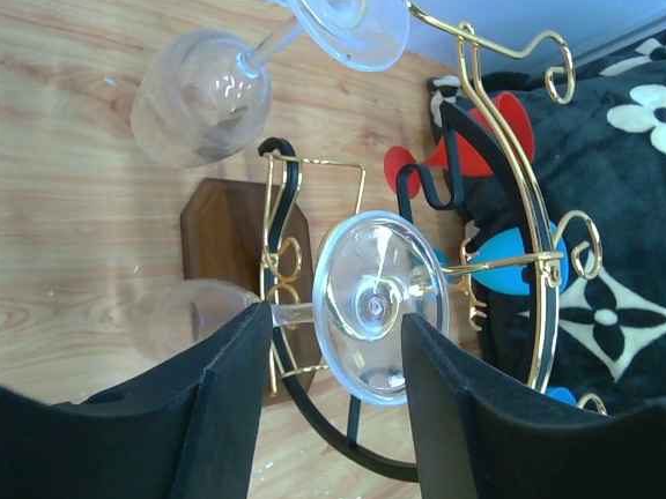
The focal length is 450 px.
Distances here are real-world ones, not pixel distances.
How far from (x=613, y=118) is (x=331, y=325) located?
556mm

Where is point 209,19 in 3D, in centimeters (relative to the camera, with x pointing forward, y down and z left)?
(46.2, -23.4, 12.5)

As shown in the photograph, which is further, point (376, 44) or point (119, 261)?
point (119, 261)

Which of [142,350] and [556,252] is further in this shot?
[142,350]

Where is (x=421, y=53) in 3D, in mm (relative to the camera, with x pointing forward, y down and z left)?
(702, -303, -137)

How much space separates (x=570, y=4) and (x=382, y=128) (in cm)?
31.5

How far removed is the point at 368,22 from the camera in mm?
184

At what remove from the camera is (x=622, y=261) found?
0.527 m

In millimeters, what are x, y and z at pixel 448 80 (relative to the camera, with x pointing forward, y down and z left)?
(668, -249, -169)

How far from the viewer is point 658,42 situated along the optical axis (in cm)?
67.0

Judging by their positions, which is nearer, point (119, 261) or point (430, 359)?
point (430, 359)

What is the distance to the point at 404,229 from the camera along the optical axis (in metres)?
0.179

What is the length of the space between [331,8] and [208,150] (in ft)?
0.399

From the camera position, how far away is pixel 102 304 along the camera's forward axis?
1.149 feet

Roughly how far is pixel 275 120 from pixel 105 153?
0.186 meters

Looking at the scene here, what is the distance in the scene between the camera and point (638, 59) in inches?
25.96

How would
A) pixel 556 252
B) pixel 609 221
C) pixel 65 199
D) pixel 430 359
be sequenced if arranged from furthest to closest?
1. pixel 609 221
2. pixel 65 199
3. pixel 556 252
4. pixel 430 359

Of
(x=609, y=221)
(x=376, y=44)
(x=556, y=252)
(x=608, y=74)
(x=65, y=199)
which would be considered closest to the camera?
(x=376, y=44)

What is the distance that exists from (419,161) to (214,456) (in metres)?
0.614

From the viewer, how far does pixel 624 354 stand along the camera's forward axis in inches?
20.50

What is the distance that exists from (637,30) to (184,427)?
886mm

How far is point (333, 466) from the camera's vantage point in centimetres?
46.5

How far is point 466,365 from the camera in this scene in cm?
9.4
